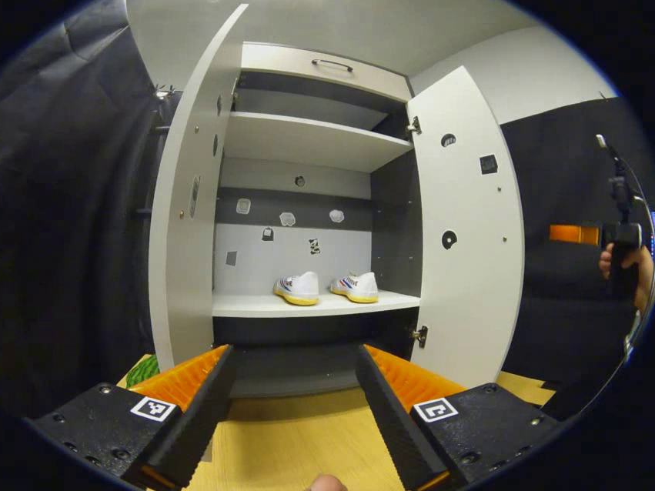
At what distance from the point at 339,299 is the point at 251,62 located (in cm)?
71.0

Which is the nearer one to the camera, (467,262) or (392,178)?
(467,262)

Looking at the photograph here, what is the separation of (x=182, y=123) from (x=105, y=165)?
66.8 centimetres

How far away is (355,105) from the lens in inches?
24.68

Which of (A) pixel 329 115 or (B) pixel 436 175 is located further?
(A) pixel 329 115

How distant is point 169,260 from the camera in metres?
0.157

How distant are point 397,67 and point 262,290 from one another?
3.962ft

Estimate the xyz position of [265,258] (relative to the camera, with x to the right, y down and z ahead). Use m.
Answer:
(-0.186, 0.044, 0.717)

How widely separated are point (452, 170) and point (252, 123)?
45.4cm

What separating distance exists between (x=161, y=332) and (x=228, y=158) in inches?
26.87

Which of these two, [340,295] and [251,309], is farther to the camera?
[340,295]

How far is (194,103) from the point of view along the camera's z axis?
16.0 centimetres

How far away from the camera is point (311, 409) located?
0.436 m

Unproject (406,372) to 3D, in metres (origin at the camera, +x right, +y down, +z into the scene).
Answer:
(0.043, 0.074, 0.107)

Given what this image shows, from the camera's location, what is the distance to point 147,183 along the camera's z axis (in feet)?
2.524

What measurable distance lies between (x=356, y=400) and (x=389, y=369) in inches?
19.73

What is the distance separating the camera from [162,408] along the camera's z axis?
54 mm

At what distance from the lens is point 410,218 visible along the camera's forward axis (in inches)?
24.41

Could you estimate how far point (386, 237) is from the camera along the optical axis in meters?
0.737

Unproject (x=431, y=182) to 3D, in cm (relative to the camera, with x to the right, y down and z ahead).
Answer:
(24.7, -16.3, 52.4)

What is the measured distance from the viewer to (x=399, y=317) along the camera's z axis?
63.6 cm
